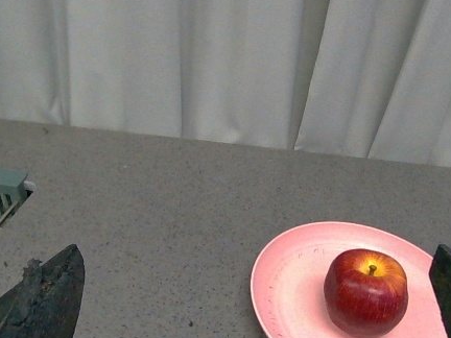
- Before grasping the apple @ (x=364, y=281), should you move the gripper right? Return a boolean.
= true
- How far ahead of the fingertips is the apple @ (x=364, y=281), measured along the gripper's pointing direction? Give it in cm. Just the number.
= 20.0
